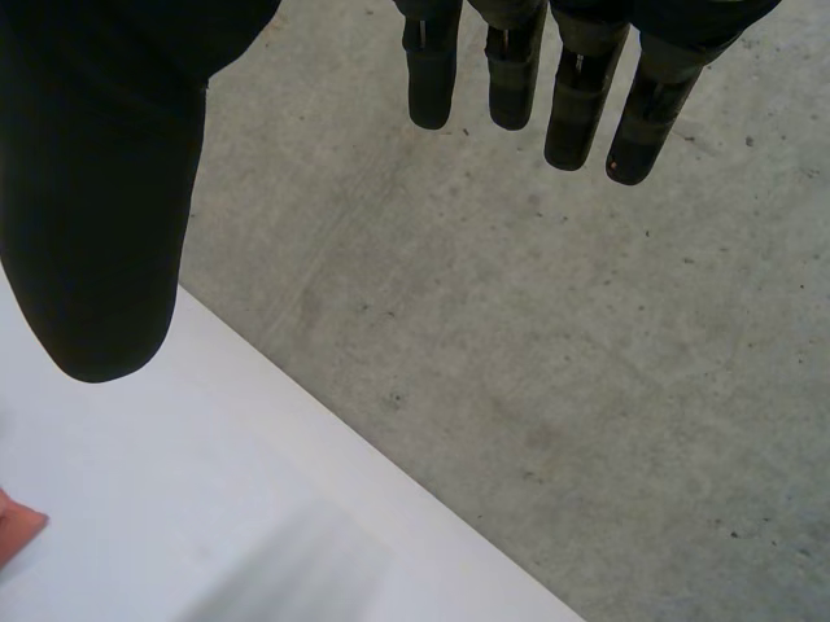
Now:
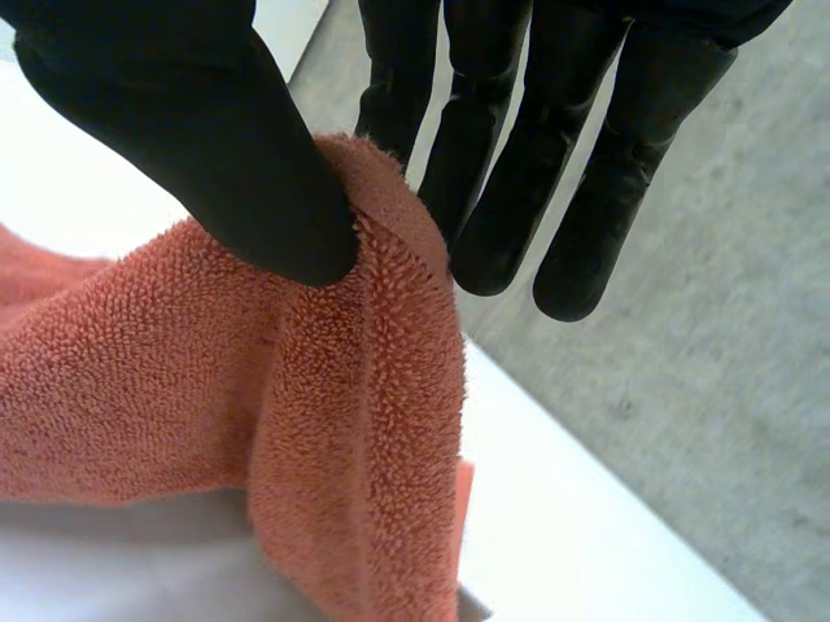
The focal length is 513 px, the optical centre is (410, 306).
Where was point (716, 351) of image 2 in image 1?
[462, 343]
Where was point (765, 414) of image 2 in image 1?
[500, 392]
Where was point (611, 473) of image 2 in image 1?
[387, 458]
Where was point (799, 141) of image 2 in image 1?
[509, 167]
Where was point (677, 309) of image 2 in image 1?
[430, 309]
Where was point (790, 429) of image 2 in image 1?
[517, 402]
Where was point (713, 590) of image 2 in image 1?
[467, 543]
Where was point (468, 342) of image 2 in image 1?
[254, 352]
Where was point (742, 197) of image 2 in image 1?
[473, 212]
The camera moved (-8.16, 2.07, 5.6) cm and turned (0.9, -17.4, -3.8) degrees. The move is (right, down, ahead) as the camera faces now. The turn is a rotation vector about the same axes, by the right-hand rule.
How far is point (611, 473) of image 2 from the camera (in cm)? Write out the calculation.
Match in image 1: (387, 458)
Lens distortion: small
Without the rotation = (387, 458) rotated by (-0.9, 17.4, 3.8) degrees = (535, 475)
Parallax in x = 535 − 611 = -76 px
Pixels from centre = 535 − 410 = 125 px
Depth = (focal length × move right − pixels from centre × move ahead) ÷ parallax = (513 × (-8.16) − 125 × 5.6) ÷ (-76) = (-4186.08 − 700) ÷ (-76) = -4886.08 ÷ (-76) = 64.3 cm
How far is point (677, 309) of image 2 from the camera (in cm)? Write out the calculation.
Match in image 1: (430, 309)
Lens distortion: small
Without the rotation = (430, 309) rotated by (-0.9, 17.4, 3.8) degrees = (592, 324)
Parallax in x = 592 − 677 = -85 px
Pixels from centre = 592 − 410 = 182 px
Depth = (focal length × move right − pixels from centre × move ahead) ÷ parallax = (513 × (-8.16) − 182 × 5.6) ÷ (-85) = (-4186.08 − 1019.2) ÷ (-85) = -5205.28 ÷ (-85) = 61.2 cm
